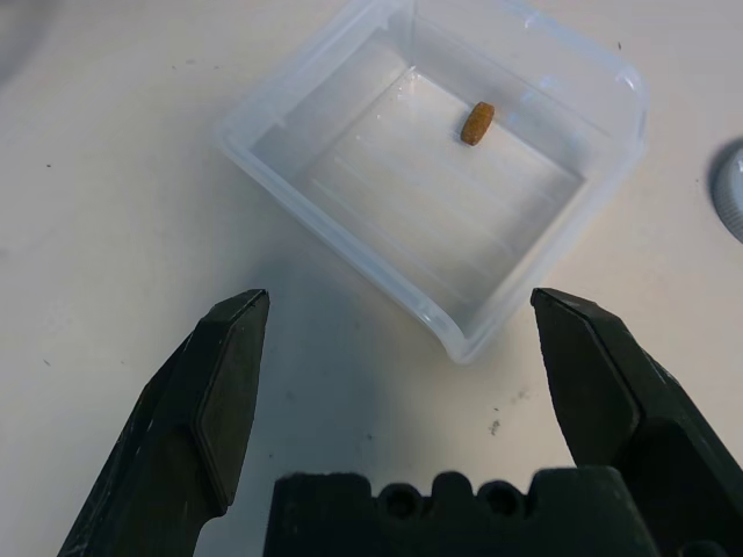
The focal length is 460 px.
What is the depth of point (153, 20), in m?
0.241
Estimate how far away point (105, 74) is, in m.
0.231
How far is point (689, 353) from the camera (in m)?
0.162
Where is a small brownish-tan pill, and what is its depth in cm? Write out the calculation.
Position in the image: (478, 122)
Endpoints: (468, 142), (487, 103)
Apparent span = √((487 - 468)² + (142 - 103)²) = 43 px
Physical span ≈ 1.7 cm
Distance = focal length × physical span / apparent span = 460 × 1.7 / 43 = 18.2 cm
